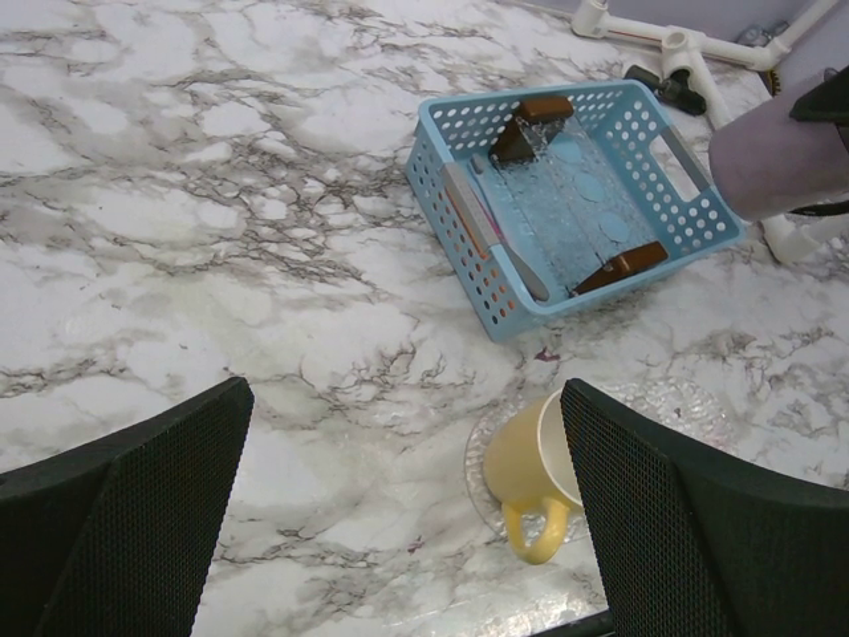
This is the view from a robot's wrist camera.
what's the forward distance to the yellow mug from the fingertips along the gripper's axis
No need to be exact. Something like 6 cm.
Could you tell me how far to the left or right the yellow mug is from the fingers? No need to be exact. Best guess: 7 cm to the right.
